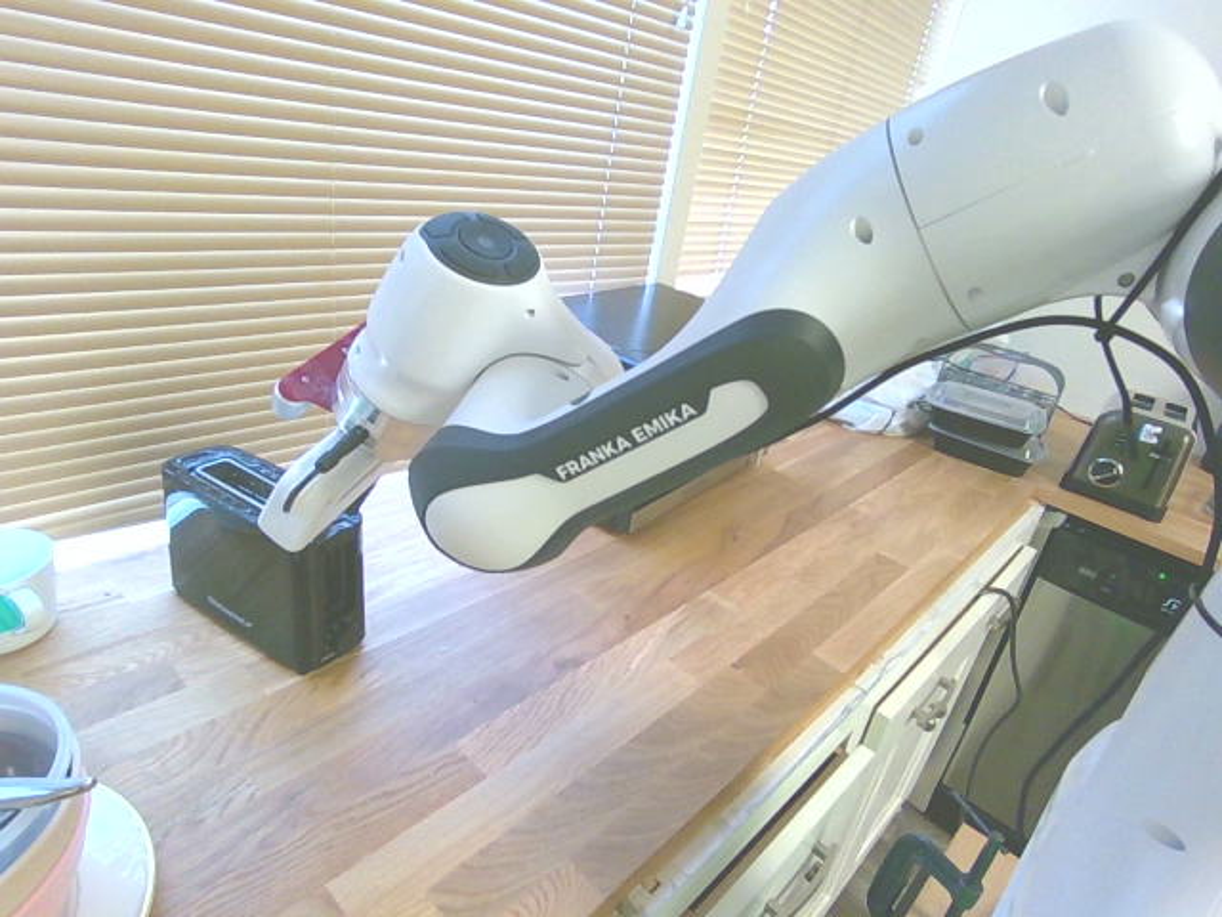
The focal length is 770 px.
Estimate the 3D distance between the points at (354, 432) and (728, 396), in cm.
28.4
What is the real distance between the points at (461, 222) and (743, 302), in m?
0.193
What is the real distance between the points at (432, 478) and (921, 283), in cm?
26.0
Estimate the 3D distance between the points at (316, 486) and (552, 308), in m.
0.198
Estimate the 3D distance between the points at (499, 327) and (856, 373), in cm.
20.7
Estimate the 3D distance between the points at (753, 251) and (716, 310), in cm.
3.4
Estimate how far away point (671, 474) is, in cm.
37.9
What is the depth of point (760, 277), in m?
0.346
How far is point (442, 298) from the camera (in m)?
0.432
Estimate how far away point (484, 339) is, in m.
0.454
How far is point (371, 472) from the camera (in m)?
0.572
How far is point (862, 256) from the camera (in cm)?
33.1
